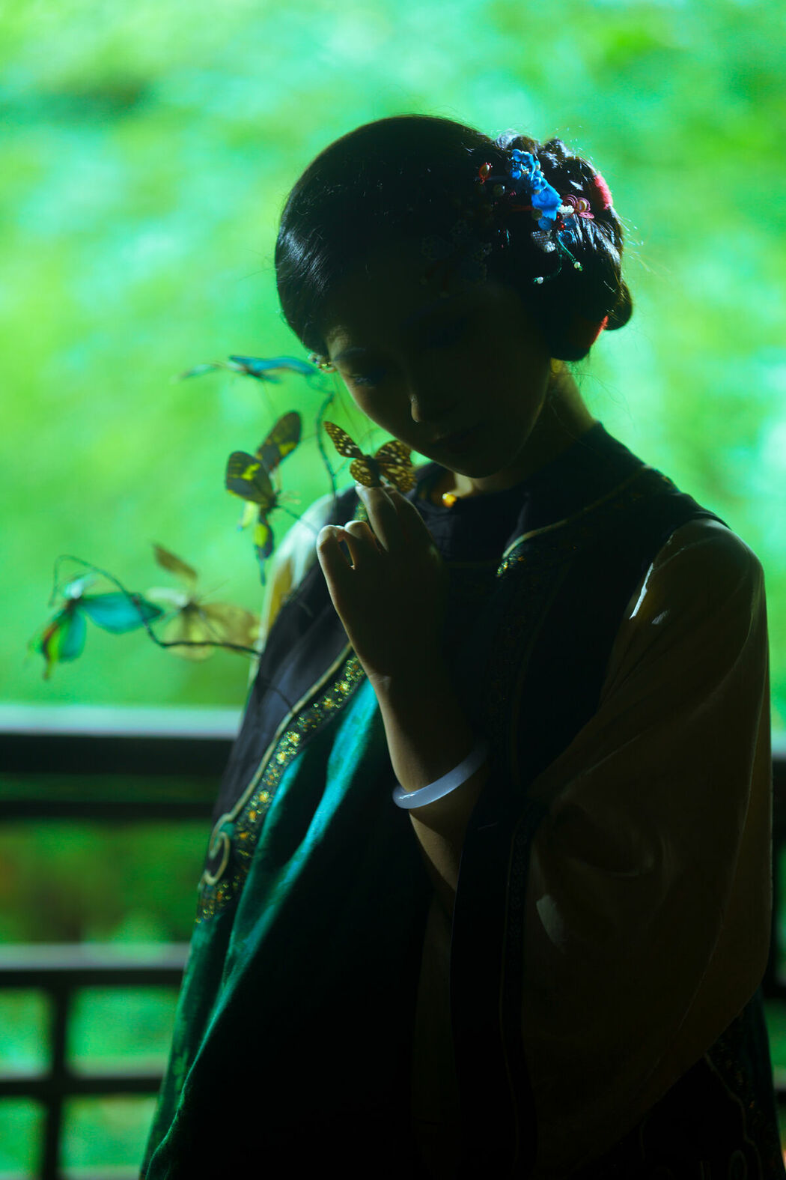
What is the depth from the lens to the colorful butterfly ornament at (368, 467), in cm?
189.0
